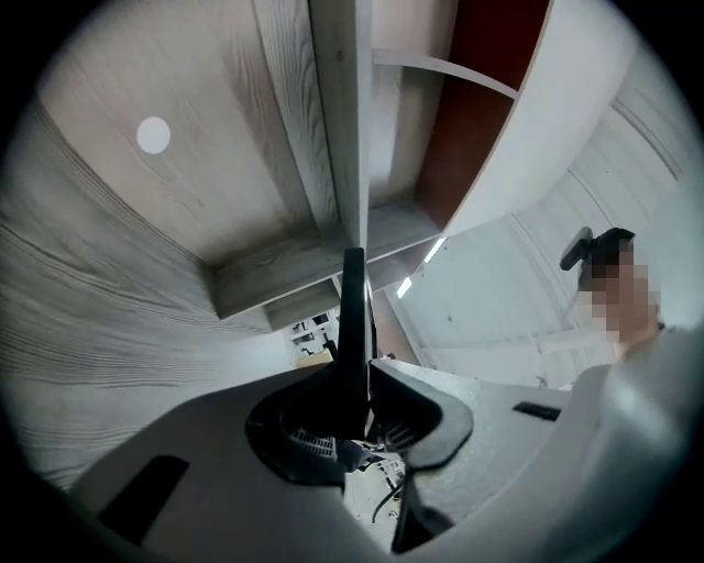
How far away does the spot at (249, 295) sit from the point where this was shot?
0.32 m.
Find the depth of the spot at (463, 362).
3.43 m.
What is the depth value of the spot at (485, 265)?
2.07 m.
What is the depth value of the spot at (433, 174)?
0.30 m.
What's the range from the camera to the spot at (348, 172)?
0.18 m.
